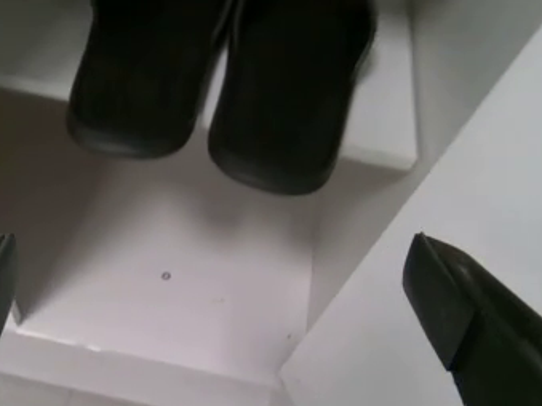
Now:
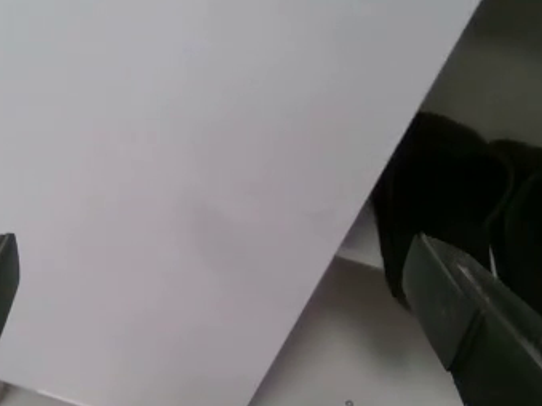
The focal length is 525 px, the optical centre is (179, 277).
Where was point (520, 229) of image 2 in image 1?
[247, 37]
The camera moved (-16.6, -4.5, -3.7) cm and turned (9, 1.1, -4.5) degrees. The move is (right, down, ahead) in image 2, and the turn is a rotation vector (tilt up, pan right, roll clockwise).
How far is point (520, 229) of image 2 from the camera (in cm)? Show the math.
Same point in image 1: (247, 37)
Lens distortion: small
With the camera's turn undone = (247, 37) rotated by (-9, -1.1, 4.5) degrees = (248, 136)
Shift in x = 248 - 520 = -272 px
Pixels from centre = 248 - 179 = 69 px
Depth = (focal length × move right - pixels from centre × move ahead) / shift = (525 × (-16.6) - 69 × (-3.7)) / (-272) = (-8715 - (-255.3)) / (-272) = -8459.7 / (-272) = 31.1 cm
